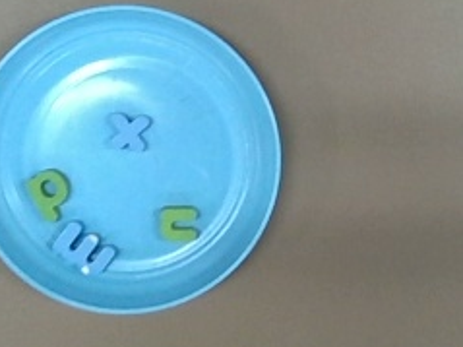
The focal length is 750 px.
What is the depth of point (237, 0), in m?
0.503
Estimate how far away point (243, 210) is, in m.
0.506
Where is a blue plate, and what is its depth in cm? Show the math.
Location: (124, 148)
Endpoints: (123, 6), (123, 311)
Size in the image = 311 − 6 = 305 px
Actual size ≈ 19.7 cm
Distance from the camera = focal length × actual size ÷ size in the image = 750 × 19.7 ÷ 305 = 48.4 cm
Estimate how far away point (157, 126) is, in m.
0.500
